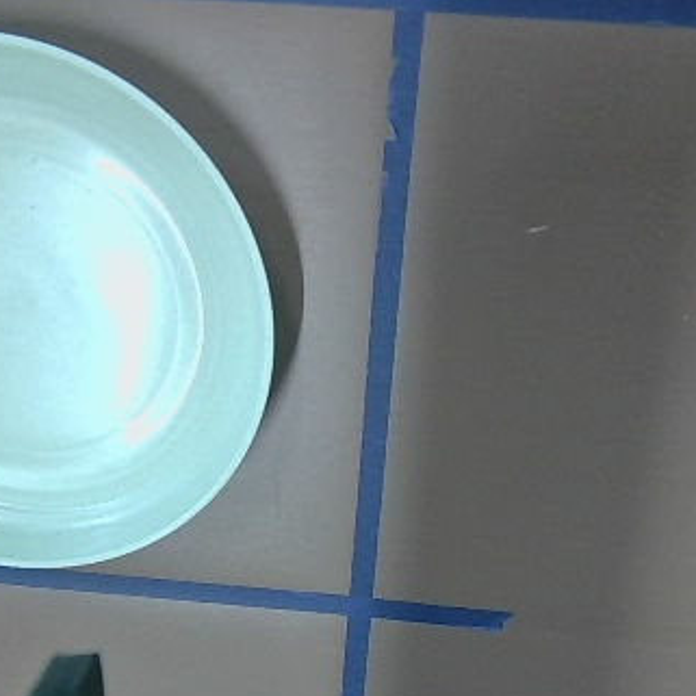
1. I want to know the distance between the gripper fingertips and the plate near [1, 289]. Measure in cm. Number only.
27.2
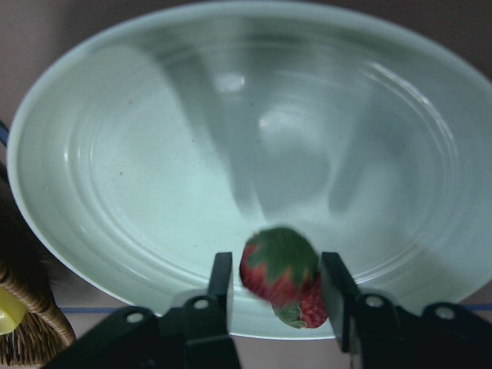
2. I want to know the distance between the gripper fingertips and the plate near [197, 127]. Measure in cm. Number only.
7.2
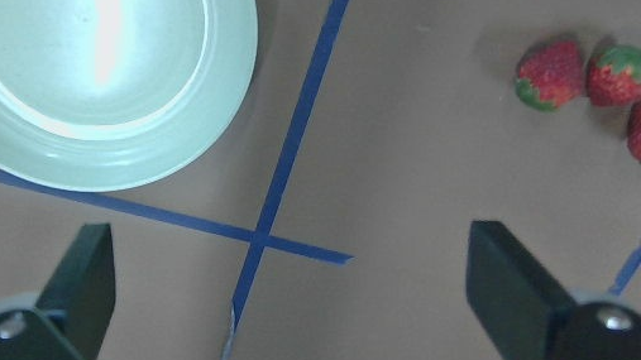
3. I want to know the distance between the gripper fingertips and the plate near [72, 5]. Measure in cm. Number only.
22.1
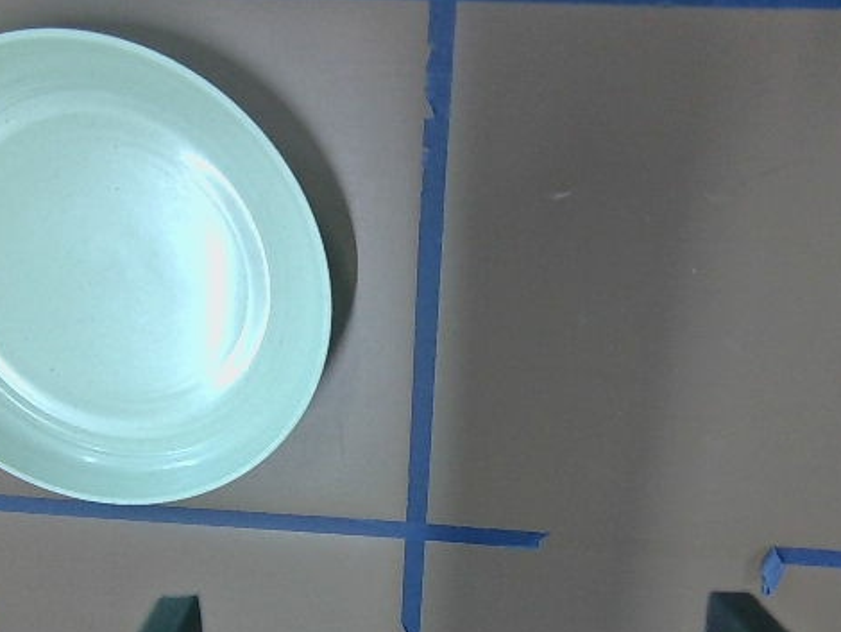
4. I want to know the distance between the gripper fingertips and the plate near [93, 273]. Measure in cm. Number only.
26.1
